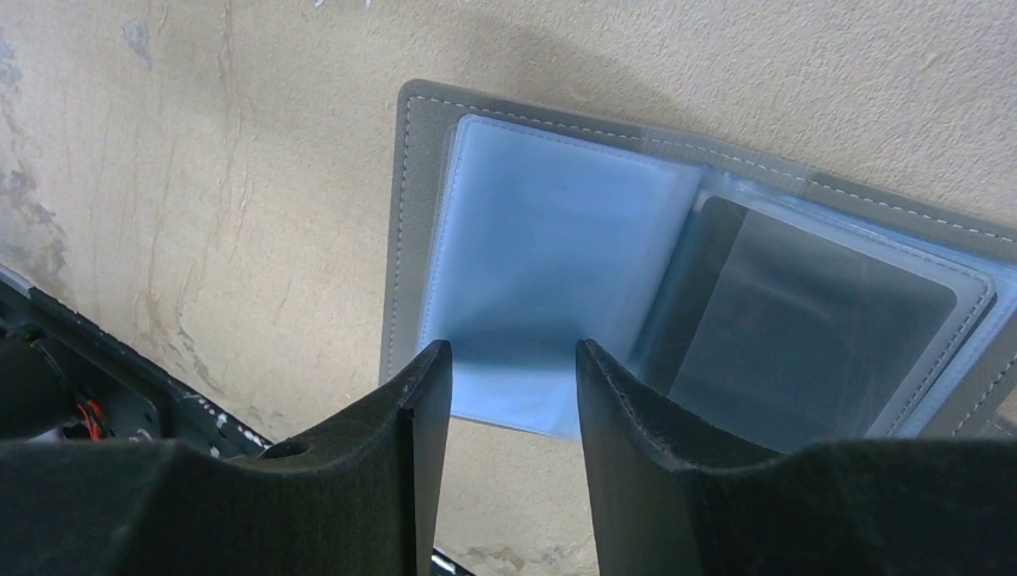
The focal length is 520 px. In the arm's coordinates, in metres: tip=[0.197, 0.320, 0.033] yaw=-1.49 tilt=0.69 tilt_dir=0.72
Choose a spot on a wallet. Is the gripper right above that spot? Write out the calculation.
Wallet: pixel (795, 297)
Going straight down, the gripper lands at: (515, 347)
Gap right in the picture ≈ 0.070 m
Gap up in the picture ≈ 0.019 m
Picture right, in the arm's axes = (cos(yaw), sin(yaw)) = (cos(-1.49), sin(-1.49)) = (0.081, -0.997)
Picture up, in the arm's axes = (-sin(yaw), cos(yaw)) = (0.997, 0.081)
Move = gap right × picture right + gap up × picture up = 0.070 × (0.081, -0.997) + 0.019 × (0.997, 0.081) = (0.025, -0.068) m
Target = tip + move = (0.197, 0.320) + (0.025, -0.068) = (0.222, 0.252) m
Length of the move = √(0.025² + (-0.068)²) = 0.072 m
Lined up (within 0.02 m)? 0.072 ≥ 0.02, so no
